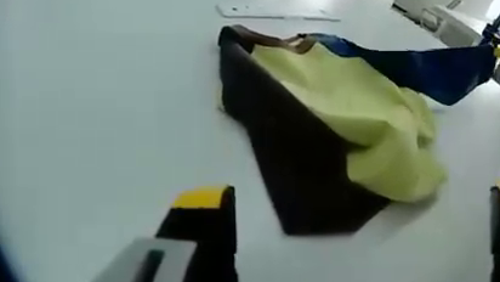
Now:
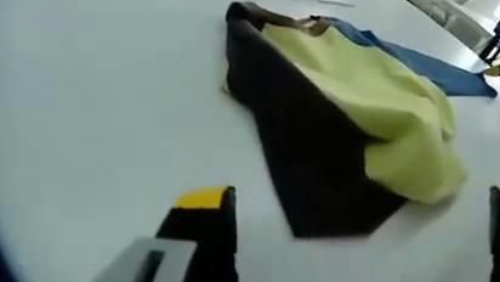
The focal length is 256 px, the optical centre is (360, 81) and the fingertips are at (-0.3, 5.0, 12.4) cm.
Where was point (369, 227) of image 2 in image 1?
[354, 226]
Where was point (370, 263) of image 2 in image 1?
[359, 261]
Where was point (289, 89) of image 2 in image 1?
[276, 105]
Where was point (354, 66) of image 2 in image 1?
[337, 80]
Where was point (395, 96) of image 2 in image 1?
[372, 106]
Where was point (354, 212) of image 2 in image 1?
[342, 211]
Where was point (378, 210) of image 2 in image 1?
[364, 210]
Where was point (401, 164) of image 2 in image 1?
[379, 168]
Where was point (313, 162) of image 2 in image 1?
[301, 168]
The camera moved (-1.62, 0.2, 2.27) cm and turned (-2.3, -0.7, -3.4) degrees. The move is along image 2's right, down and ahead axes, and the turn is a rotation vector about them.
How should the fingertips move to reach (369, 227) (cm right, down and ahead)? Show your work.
Match in image 1: (354, 226)
Lens distortion: too large to triangulate
Estimated depth: about 16.2 cm
Right of the camera: about 0.6 cm
Down from the camera: about 10.5 cm
From the fingertips = (right, down, depth) - fingertips = (0.6, 10.5, 16.2) - (-0.3, 5.0, 12.4) = (0.9, 5.5, 3.8) cm
Between the fingers? no
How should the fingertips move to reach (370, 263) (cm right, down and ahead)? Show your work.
Match in image 1: (359, 261)
Lens distortion: too large to triangulate
Estimated depth: about 14.2 cm
Right of the camera: about 0.7 cm
Down from the camera: about 12.4 cm
From the fingertips = (right, down, depth) - fingertips = (0.7, 12.4, 14.2) - (-0.3, 5.0, 12.4) = (1.0, 7.4, 1.8) cm
Between the fingers? no
